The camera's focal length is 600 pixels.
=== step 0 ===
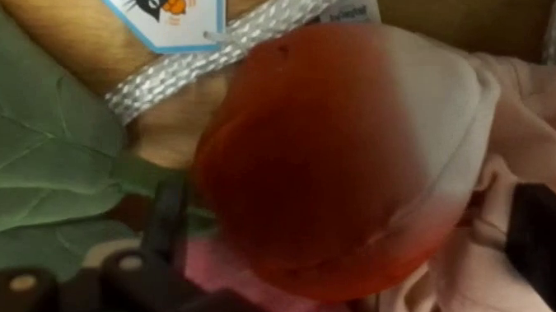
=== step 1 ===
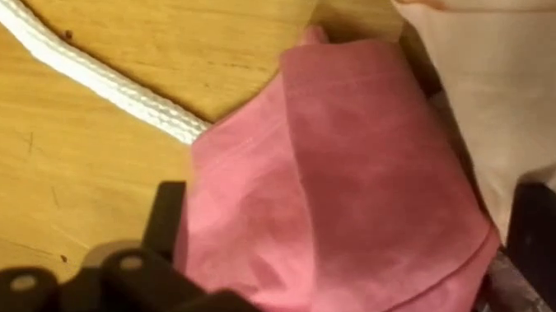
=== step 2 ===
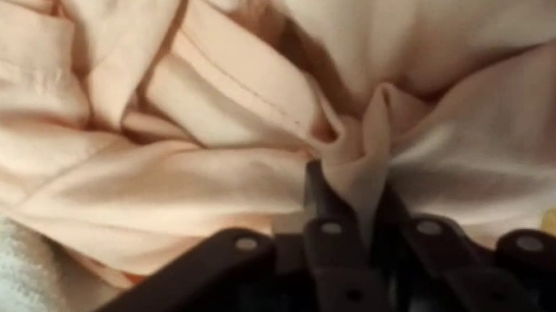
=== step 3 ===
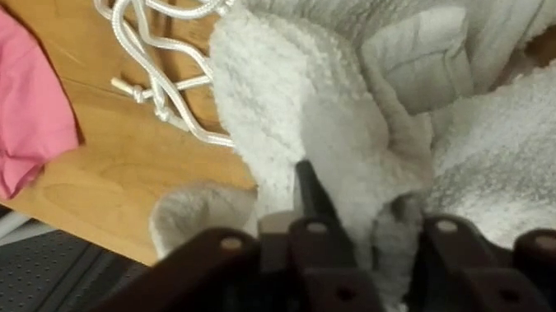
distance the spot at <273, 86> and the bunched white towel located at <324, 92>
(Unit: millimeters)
18 mm.

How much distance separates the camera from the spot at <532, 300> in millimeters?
101 mm.

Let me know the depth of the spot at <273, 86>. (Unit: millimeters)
176 mm.

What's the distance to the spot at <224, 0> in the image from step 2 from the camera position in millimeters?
171 mm.

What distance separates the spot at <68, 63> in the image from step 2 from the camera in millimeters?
180 mm.

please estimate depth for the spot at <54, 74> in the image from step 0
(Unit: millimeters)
186 mm.

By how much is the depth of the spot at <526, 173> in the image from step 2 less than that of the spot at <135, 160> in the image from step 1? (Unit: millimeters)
154 mm.

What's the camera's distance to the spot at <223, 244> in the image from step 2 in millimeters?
119 mm.

